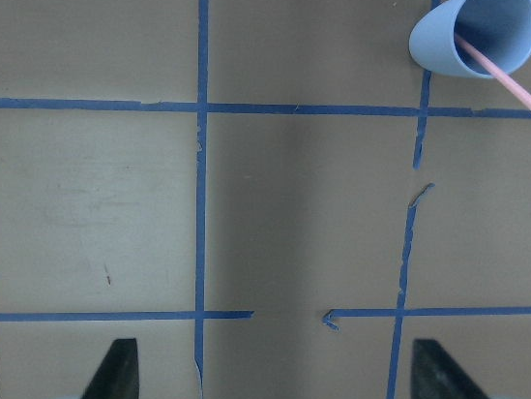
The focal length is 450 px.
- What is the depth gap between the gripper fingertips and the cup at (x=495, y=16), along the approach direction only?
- around 11.0 in
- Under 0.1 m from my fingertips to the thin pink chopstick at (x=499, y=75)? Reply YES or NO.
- NO
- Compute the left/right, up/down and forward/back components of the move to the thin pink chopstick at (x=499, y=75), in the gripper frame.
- right 8.1 in, up 5.0 in, forward 9.1 in
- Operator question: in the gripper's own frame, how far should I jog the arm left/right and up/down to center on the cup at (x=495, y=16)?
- right 8.9 in, up 7.4 in
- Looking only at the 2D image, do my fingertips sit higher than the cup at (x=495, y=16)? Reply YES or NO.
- NO
